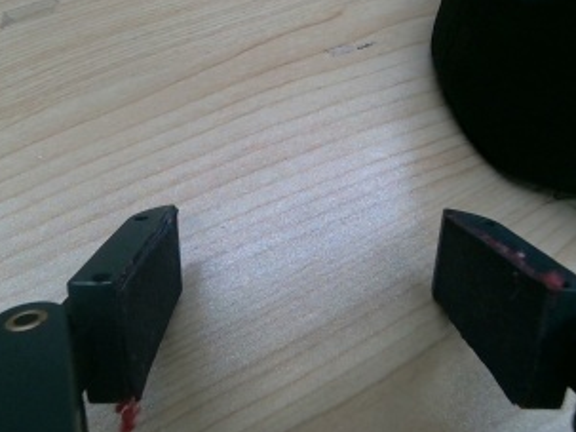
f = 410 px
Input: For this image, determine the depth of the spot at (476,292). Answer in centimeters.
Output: About 7.8 cm.
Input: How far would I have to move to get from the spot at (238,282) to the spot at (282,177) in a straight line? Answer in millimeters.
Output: It's about 35 mm.
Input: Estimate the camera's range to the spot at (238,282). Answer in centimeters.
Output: It's 10.6 cm away.
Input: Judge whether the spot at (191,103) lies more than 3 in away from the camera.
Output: yep
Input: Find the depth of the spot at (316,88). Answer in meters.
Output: About 0.141 m from the camera.
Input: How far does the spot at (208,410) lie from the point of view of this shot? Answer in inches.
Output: Approximately 3.6 in.
